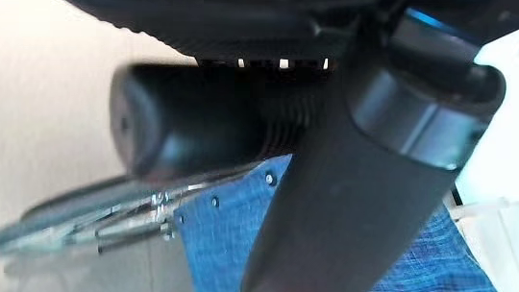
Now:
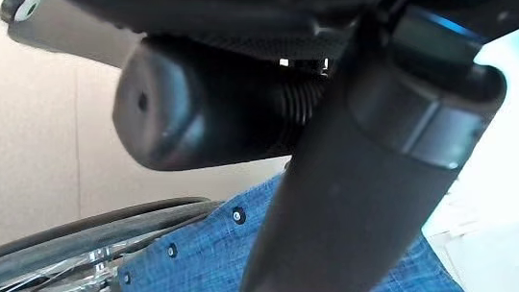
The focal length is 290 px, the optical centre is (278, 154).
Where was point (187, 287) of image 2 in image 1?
[228, 235]
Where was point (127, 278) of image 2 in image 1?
[181, 219]
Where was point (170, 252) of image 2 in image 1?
[214, 202]
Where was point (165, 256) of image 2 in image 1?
[210, 206]
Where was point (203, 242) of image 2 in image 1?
[241, 198]
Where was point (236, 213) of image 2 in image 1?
[269, 176]
